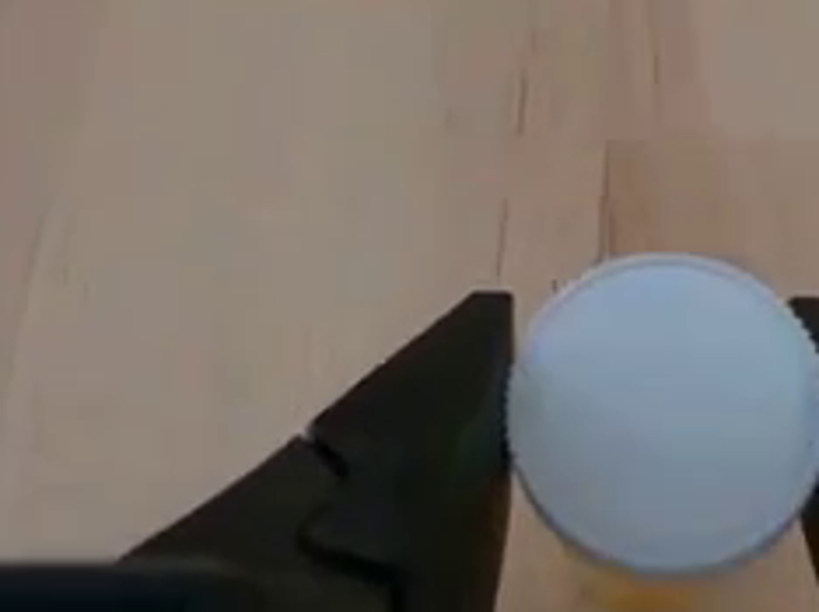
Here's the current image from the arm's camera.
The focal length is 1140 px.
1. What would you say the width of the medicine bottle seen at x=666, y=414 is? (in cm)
About 2.7 centimeters.
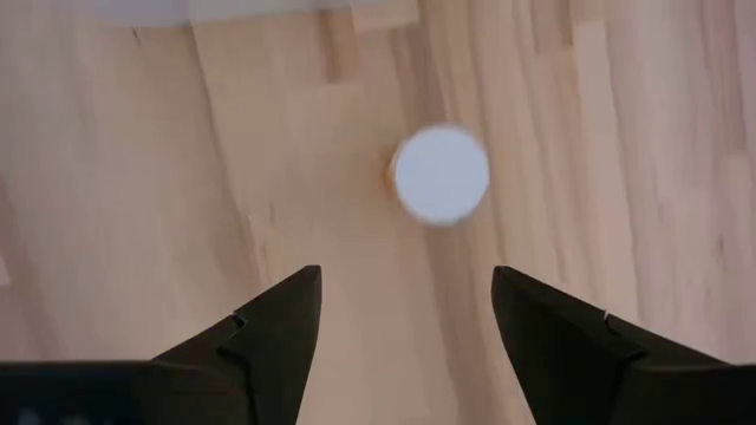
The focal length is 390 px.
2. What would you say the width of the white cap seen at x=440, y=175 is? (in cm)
About 4.7 centimeters.
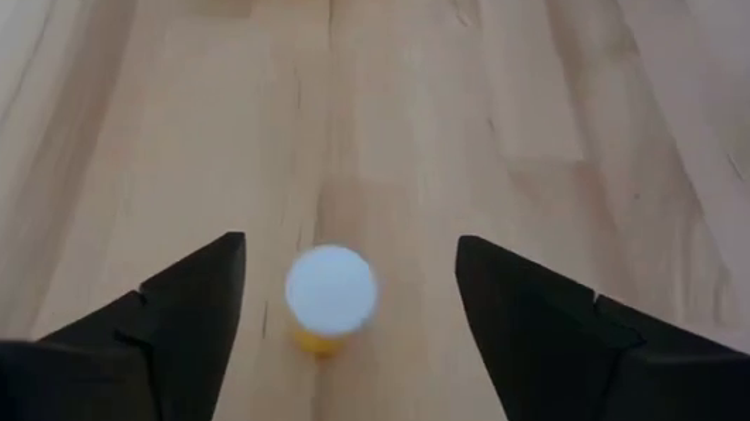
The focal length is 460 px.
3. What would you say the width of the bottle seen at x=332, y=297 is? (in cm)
About 2.6 centimeters.
